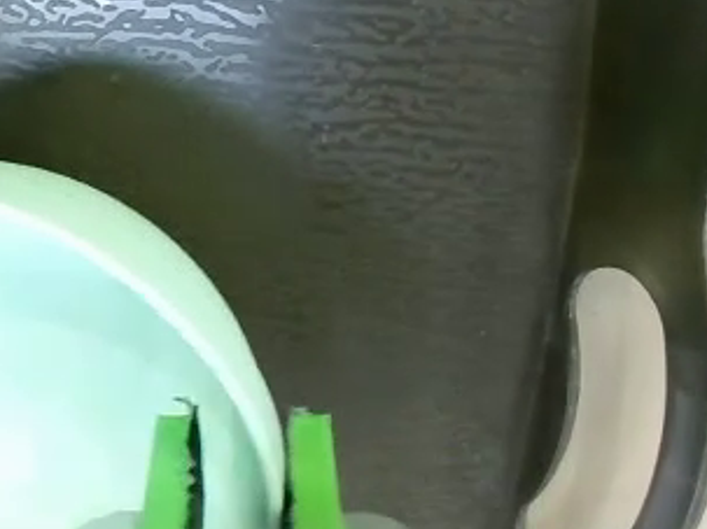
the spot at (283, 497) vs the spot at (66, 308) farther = The spot at (66, 308).
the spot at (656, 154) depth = 0.146 meters.
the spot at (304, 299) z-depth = 0.178 meters.
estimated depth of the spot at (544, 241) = 0.171 meters.
